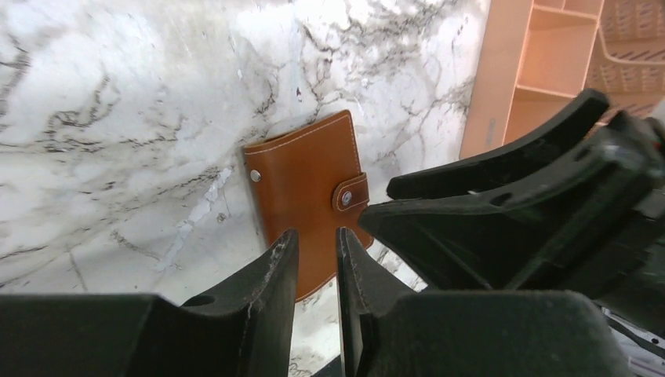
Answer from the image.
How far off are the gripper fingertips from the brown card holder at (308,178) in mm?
64 mm
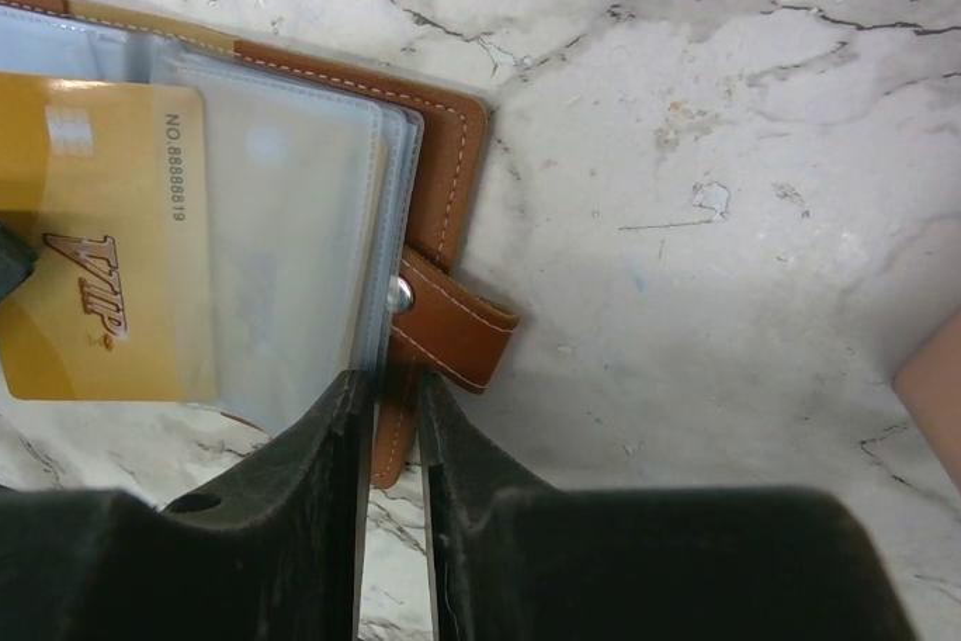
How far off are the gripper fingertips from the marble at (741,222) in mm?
83 mm
